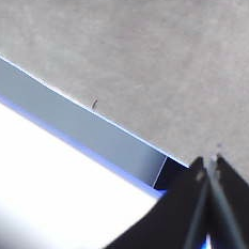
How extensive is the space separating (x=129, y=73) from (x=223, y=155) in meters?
0.119

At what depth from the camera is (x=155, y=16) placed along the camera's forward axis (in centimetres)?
43.8

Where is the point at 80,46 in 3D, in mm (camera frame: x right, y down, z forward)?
(-43, -77, 482)

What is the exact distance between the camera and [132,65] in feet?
1.476

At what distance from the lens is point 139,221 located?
0.096 metres

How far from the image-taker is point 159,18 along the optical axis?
43.6 centimetres

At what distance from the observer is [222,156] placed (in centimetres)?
40.2

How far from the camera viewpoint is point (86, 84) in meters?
0.477

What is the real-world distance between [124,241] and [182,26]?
35.5cm

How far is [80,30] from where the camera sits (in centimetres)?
48.2

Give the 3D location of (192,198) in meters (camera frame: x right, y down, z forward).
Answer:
(0.015, 0.016, 0.104)

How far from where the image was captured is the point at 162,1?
435mm

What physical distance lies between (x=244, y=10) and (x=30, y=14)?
0.762ft

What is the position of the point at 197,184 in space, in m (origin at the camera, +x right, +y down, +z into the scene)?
(0.016, 0.014, 0.110)

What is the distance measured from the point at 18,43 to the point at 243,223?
0.462 metres

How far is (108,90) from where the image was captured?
46.3 cm
